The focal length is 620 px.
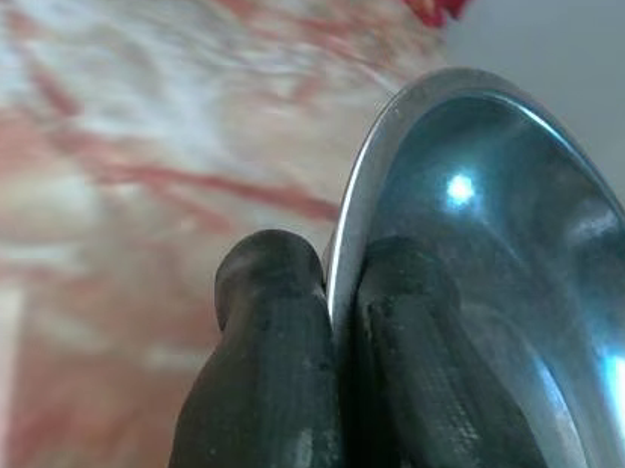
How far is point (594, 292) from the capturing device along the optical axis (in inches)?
8.29

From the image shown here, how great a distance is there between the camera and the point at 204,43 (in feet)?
1.214

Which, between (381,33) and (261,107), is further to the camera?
(381,33)

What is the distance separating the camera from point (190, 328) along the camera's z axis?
201 mm

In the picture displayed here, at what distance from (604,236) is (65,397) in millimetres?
176

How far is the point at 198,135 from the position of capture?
0.946 ft

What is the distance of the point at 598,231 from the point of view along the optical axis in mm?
207

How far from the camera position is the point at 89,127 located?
0.246m

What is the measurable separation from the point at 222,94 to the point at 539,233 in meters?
0.196

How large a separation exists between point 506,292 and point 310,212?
0.123 meters

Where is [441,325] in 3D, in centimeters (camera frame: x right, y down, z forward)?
(1.6, 1.1, 7.5)

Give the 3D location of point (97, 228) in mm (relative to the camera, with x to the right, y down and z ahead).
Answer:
(-75, -2, 209)

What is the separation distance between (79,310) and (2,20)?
16.0cm

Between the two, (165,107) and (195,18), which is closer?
(165,107)

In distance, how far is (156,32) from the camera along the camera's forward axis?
13.47 inches

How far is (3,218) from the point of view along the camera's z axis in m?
0.188

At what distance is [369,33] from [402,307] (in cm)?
58.0

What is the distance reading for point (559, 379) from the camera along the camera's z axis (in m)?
0.202

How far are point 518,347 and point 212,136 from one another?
0.174m

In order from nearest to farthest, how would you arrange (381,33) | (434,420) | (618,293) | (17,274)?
(434,420), (17,274), (618,293), (381,33)

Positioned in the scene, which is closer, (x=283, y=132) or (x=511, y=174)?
(x=511, y=174)

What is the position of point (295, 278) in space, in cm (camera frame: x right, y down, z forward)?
(-0.2, 0.6, 8.2)

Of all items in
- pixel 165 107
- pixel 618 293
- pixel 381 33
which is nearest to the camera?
pixel 618 293
